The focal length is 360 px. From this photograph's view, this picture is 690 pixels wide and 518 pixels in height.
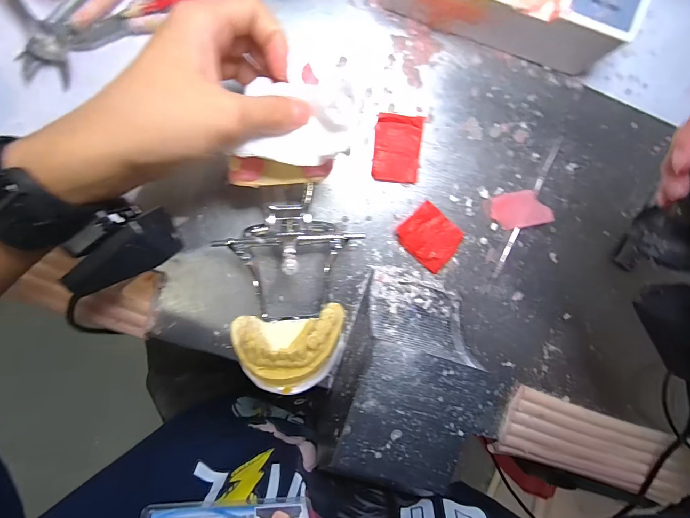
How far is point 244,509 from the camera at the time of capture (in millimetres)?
231

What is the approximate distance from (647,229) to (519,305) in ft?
0.359

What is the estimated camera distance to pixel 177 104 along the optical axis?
17.8cm

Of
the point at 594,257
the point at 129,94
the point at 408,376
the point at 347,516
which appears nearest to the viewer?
the point at 129,94

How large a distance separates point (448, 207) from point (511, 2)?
0.491 feet

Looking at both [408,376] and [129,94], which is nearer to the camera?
[129,94]

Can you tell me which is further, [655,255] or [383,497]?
[383,497]

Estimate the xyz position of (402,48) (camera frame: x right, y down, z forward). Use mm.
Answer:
(47, -174, 295)

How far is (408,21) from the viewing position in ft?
0.965

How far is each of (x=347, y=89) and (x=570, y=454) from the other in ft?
1.287

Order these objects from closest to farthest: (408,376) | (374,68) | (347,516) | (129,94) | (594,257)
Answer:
(129,94) < (408,376) < (347,516) < (374,68) < (594,257)

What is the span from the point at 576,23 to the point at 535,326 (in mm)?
241

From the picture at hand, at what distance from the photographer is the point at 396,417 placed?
0.764 ft

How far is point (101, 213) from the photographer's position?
0.200 m

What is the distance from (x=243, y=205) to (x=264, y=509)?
0.219 meters

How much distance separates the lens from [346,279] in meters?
0.306

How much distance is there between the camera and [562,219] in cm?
32.0

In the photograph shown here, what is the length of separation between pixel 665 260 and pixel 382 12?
28.1 centimetres

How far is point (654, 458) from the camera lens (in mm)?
342

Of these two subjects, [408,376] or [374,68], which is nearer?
[408,376]

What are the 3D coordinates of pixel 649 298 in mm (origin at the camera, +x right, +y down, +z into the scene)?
(214, 28, 251)

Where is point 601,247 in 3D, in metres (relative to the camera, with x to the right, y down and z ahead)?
(0.237, -0.011, 0.329)

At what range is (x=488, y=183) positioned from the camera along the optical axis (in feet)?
1.026
